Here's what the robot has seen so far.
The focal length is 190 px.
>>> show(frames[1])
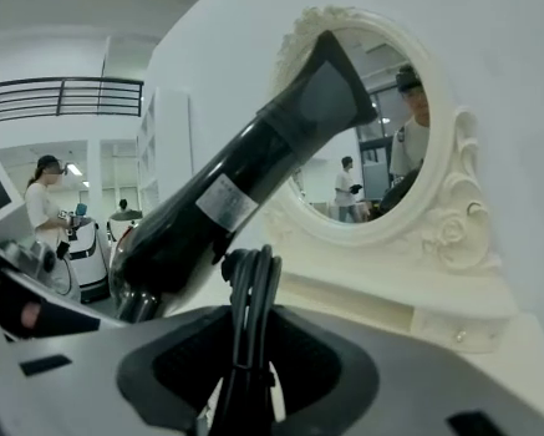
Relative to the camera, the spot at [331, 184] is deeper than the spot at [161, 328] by 47.5 cm.
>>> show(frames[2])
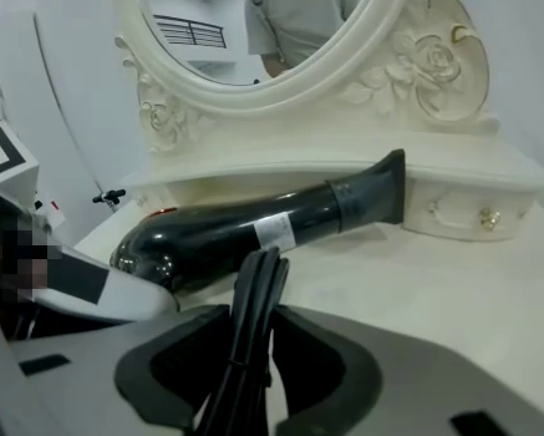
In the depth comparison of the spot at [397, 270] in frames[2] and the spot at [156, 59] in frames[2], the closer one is the spot at [397, 270] in frames[2].
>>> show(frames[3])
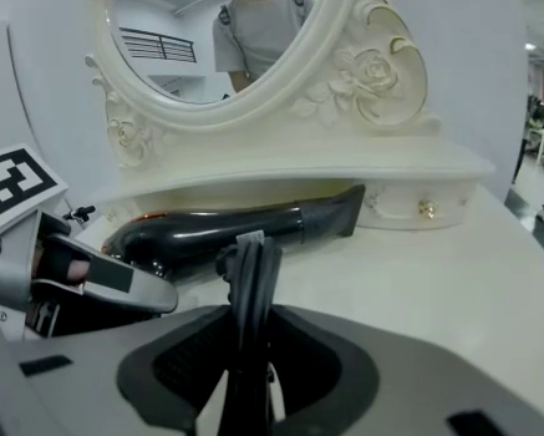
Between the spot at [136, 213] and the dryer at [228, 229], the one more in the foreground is the dryer at [228, 229].
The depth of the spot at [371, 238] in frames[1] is 42.0 cm.
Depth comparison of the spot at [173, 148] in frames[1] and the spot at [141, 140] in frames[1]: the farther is the spot at [141, 140] in frames[1].
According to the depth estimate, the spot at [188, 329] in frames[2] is 7.1 cm from the camera.
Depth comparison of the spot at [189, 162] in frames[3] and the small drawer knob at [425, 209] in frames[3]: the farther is the spot at [189, 162] in frames[3].
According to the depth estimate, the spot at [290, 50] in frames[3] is 21.0 cm from the camera.
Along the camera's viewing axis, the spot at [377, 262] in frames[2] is 18.8 cm out.
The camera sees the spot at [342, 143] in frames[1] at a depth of 49.7 cm.
